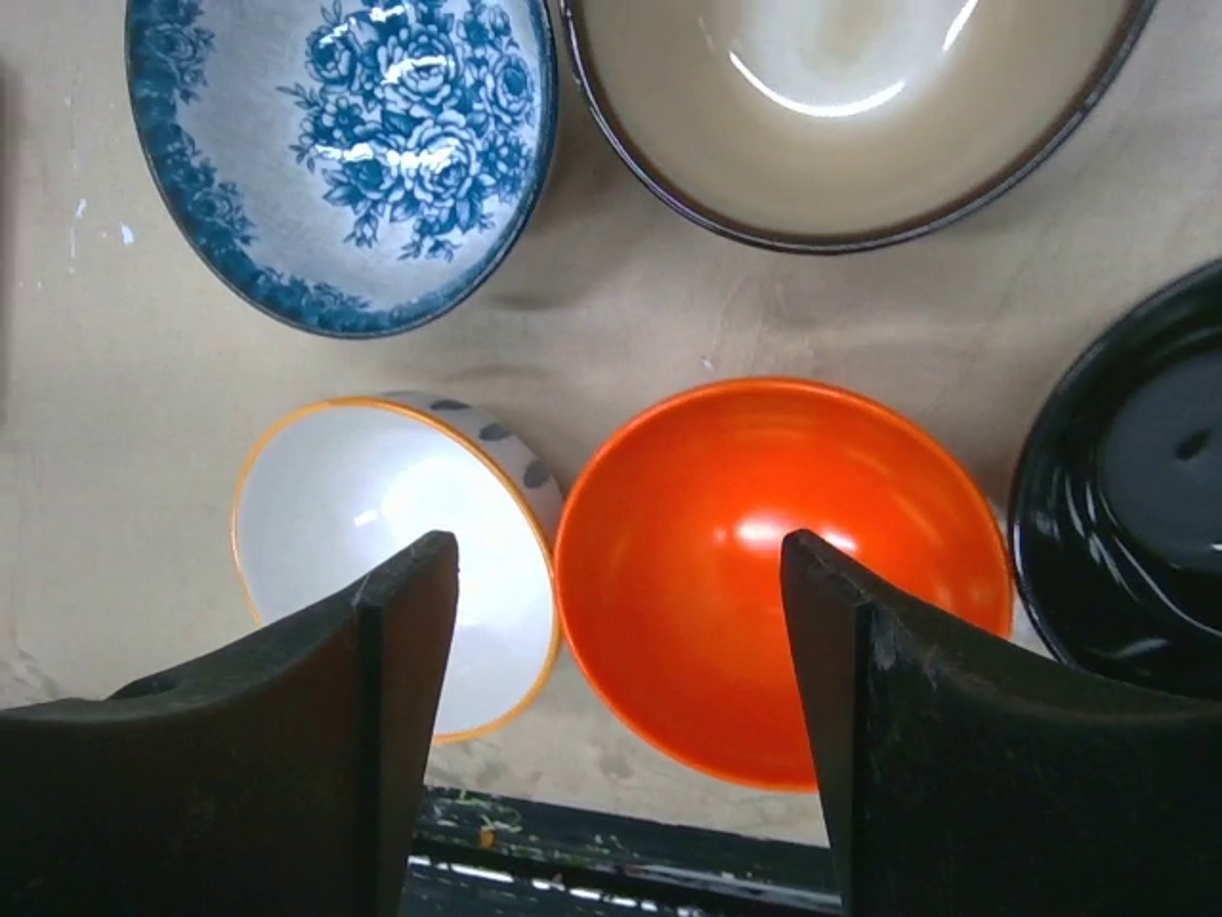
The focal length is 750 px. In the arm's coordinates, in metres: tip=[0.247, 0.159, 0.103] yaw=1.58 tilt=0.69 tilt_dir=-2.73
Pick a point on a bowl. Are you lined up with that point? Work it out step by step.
Bowl: pixel (350, 151)
Where the gripper would land if it went straight down: (686, 472)
Gap right in the picture ≈ -0.110 m
Gap up in the picture ≈ 0.088 m
Picture right, in the arm's axes = (cos(yaw), sin(yaw)) = (cos(1.58), sin(1.58)) = (-0.009, 1.000)
Picture up, in the arm's axes = (-sin(yaw), cos(yaw)) = (-1.000, -0.009)
Move = gap right × picture right + gap up × picture up = -0.110 × (-0.009, 1.000) + 0.088 × (-1.000, -0.009) = (-0.087, -0.111) m
New position = tip + move = (0.247, 0.159) + (-0.087, -0.111) = (0.160, 0.048) m
Length of the move = √((-0.087)² + (-0.111)²) = 0.141 m
Lined up (within 0.02 m)? 0.141 ≥ 0.02, so no
